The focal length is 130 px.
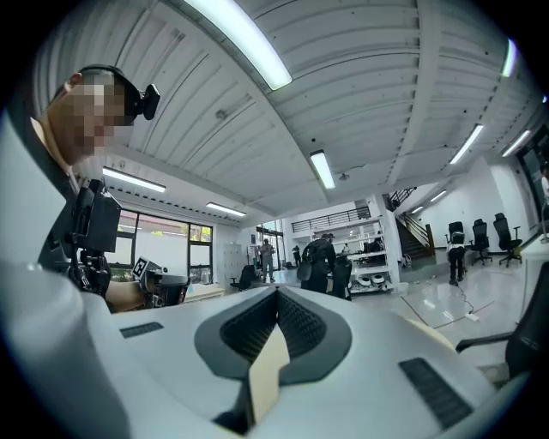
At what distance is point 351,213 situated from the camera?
26.449 feet

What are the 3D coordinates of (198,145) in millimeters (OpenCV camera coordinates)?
(-1166, -1152, 1598)

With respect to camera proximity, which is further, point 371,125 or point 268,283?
point 268,283

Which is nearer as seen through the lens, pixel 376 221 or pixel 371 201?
pixel 376 221

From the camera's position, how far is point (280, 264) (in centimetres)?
727.8

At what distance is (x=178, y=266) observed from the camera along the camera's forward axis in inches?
138.17

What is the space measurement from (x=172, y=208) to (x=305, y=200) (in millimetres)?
4143

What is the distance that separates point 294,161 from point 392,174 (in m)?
2.58

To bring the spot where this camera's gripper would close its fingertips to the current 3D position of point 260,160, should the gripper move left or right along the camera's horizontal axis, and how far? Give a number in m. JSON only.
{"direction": "left", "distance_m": 0.277}

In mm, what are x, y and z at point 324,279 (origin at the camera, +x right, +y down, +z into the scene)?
(715, 847, 1772)

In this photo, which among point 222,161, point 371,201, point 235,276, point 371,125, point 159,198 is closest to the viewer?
point 371,125

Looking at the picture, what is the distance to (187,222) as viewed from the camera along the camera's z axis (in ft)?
13.21

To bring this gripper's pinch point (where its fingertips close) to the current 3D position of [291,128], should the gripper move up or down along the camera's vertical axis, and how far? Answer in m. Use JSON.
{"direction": "up", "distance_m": 1.342}

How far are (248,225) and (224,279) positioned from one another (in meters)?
2.29

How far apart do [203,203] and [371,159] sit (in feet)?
14.32

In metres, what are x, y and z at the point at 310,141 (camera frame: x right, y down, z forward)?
(0.532, -1.245, 1.782)

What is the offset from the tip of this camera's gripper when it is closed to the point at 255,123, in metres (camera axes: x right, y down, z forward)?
(-0.269, -1.327, 1.322)

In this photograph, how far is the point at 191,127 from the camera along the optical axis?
129.2cm

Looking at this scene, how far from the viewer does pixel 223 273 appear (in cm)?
403.5

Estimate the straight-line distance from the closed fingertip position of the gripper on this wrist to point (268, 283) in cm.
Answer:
523.4

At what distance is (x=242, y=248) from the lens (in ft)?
18.07

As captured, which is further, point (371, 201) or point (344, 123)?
point (371, 201)

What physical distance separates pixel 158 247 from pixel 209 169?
10.303 feet

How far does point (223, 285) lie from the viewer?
3931mm

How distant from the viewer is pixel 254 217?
510.8 centimetres

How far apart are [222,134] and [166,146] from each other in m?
0.93

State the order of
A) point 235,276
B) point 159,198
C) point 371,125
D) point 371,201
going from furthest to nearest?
1. point 371,201
2. point 235,276
3. point 159,198
4. point 371,125
